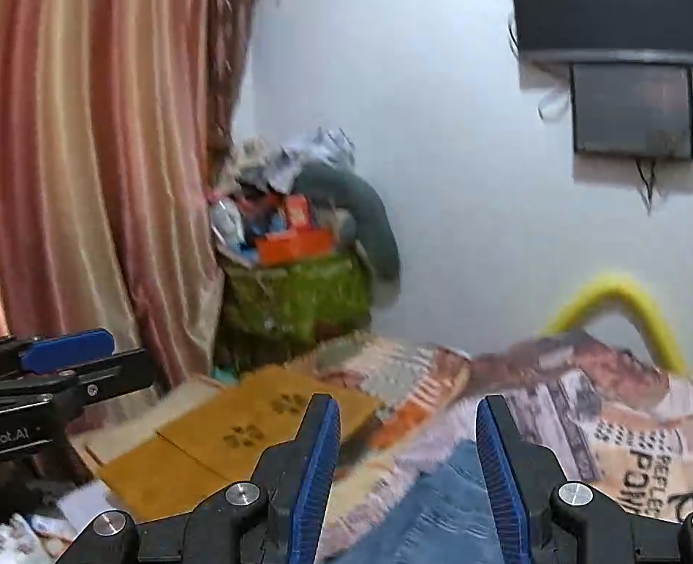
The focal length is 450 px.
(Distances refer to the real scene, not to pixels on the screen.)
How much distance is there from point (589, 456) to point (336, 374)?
65.7 cm

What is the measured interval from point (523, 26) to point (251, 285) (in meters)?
1.36

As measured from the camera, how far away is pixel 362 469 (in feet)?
2.31

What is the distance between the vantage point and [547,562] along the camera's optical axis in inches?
2.45

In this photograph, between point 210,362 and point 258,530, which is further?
point 210,362

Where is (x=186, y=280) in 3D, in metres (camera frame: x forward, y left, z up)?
(1.766, 0.656, 0.010)

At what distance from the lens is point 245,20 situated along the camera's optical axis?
1.94 meters

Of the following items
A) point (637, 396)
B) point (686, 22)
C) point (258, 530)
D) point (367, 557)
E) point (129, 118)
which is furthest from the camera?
point (129, 118)

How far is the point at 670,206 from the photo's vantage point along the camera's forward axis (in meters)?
1.16

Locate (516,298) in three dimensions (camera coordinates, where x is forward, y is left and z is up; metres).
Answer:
(1.590, -0.626, -0.060)

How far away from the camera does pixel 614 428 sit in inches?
23.55

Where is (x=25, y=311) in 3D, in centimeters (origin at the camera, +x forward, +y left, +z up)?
(130.0, 114.5, -8.8)

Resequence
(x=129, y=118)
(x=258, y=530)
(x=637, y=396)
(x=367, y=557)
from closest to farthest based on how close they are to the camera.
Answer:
(x=258, y=530) → (x=367, y=557) → (x=637, y=396) → (x=129, y=118)

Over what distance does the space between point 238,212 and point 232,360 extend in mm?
665

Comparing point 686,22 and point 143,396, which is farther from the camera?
point 143,396

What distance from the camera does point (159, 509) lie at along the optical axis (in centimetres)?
63.9

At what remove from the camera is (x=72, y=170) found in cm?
142.7

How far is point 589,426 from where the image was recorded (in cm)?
61.7

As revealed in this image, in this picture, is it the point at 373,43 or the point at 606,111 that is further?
the point at 373,43

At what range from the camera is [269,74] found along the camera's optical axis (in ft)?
6.79

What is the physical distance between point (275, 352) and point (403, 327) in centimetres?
56.5

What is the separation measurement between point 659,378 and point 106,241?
1737 millimetres

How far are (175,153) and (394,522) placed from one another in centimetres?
165.2
